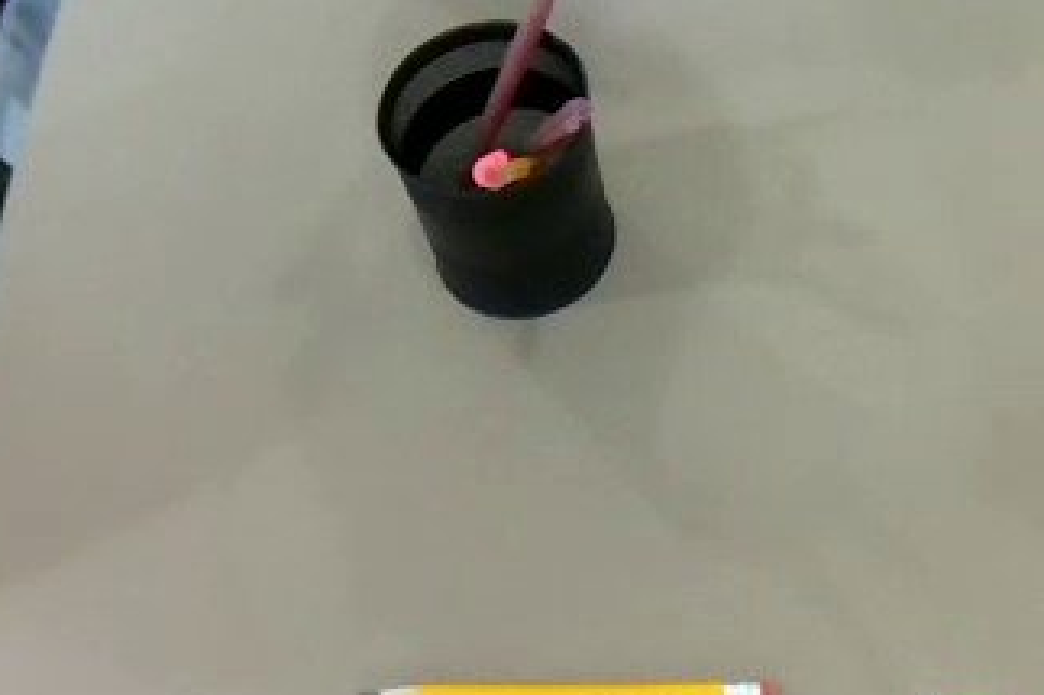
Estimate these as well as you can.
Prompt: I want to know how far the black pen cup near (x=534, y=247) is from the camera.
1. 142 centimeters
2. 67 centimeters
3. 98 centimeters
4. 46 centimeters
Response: 4.

